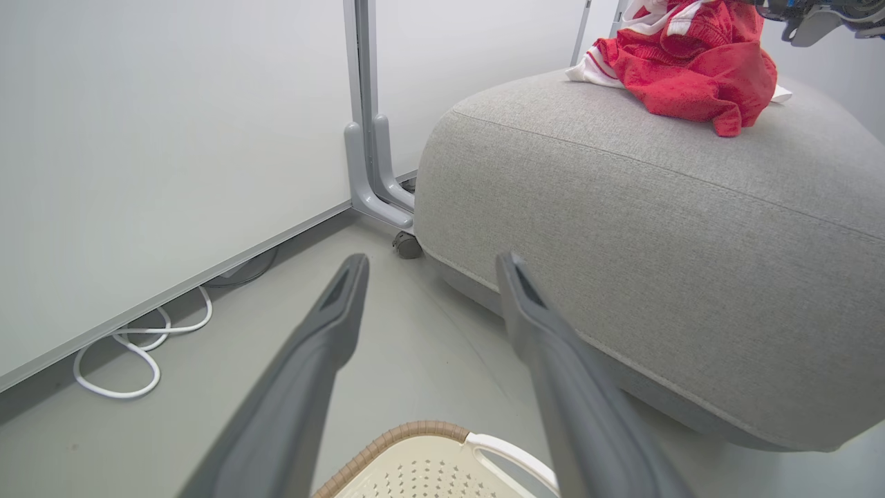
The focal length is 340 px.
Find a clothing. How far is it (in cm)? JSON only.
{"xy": [691, 62], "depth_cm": 35.7}
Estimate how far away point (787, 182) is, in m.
0.274
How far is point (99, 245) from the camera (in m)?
0.407
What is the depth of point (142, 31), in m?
0.363
